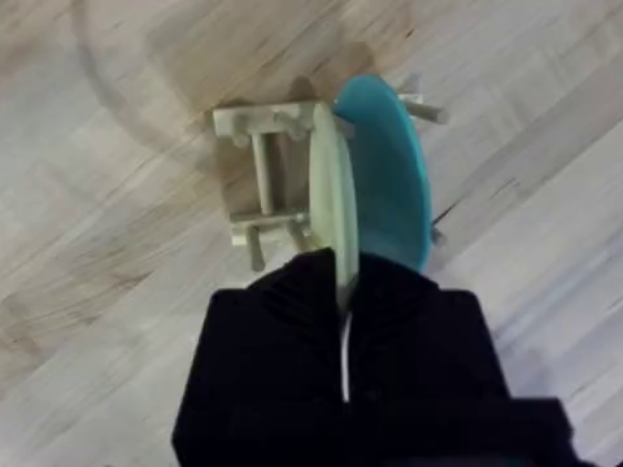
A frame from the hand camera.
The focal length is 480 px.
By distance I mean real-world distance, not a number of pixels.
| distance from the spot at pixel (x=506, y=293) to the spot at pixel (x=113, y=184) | 11 inches |
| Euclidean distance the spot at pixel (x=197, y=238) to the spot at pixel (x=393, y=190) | 6 inches |
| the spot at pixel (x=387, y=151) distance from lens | 9 inches |
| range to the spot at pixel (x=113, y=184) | 11 inches |
